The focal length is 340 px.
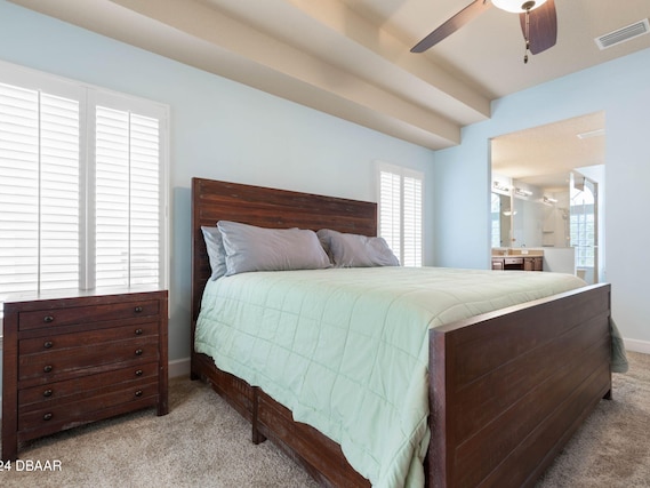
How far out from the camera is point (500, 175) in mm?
7023

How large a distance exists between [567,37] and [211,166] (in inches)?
130

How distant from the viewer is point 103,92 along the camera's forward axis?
2.31m

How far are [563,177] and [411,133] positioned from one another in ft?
17.0

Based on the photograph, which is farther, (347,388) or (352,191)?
(352,191)

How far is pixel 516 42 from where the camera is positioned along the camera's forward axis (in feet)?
9.80

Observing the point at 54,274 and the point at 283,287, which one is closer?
the point at 283,287

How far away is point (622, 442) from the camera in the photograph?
1.61 metres

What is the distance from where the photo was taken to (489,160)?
4.31m

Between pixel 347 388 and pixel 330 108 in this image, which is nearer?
pixel 347 388

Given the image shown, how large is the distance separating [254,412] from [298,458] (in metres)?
0.39

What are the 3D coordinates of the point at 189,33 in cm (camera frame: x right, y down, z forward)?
(-91, -141, 227)

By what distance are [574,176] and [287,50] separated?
21.4ft

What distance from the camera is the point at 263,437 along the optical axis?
1701mm

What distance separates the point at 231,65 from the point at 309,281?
1.98 m

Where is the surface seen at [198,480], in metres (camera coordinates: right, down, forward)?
(-0.52, 0.98, 1.41)

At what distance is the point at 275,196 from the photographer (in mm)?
3009

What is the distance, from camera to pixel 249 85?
2.99 meters

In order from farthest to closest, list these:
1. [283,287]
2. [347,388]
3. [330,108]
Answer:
[330,108] > [283,287] > [347,388]

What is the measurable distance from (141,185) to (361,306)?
2.02 meters

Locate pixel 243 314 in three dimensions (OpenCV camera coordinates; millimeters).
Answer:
(-452, 397, 1893)

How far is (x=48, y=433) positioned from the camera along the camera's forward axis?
5.46ft

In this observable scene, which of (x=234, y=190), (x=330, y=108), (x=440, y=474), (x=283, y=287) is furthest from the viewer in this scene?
(x=330, y=108)
